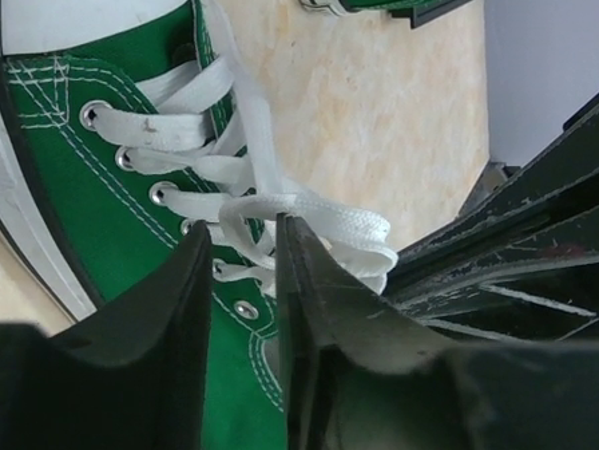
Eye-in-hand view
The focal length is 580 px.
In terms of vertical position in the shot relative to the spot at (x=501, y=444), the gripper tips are further up.
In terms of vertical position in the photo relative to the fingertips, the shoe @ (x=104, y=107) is further up.
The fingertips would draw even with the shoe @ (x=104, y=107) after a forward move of 0.032 metres.
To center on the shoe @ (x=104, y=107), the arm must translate left.
